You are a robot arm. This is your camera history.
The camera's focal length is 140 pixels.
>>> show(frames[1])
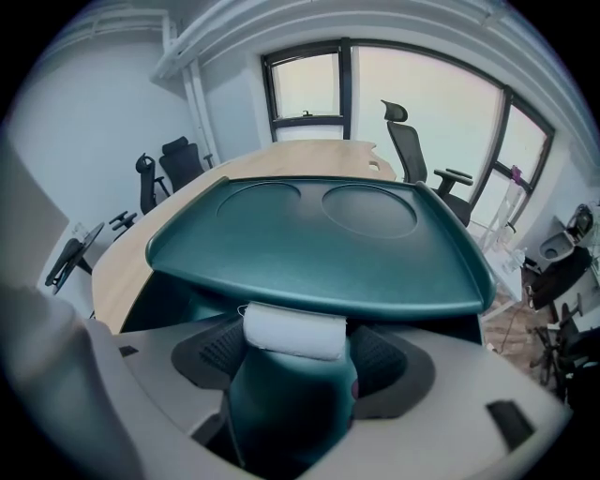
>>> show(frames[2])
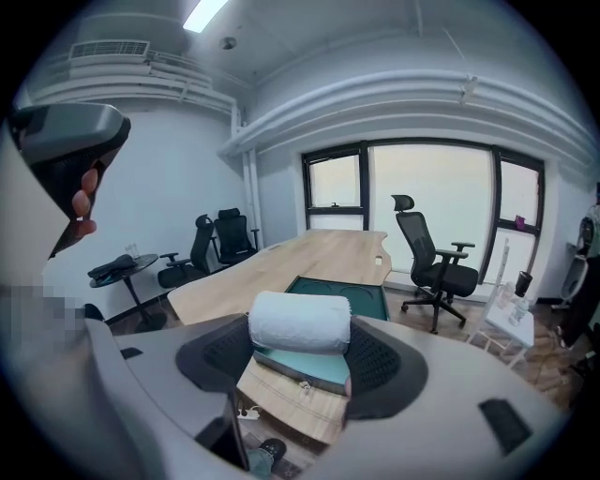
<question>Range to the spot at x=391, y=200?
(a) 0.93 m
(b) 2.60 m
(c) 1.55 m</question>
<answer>c</answer>
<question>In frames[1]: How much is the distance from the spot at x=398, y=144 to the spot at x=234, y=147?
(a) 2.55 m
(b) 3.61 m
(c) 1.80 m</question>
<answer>c</answer>
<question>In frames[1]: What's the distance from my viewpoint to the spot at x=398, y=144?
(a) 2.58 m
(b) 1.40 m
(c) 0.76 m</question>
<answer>c</answer>
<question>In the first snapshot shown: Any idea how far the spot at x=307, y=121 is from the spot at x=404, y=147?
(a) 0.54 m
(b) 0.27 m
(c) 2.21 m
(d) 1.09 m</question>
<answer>d</answer>
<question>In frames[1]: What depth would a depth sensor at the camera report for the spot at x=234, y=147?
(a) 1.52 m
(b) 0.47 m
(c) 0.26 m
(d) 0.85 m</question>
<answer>a</answer>
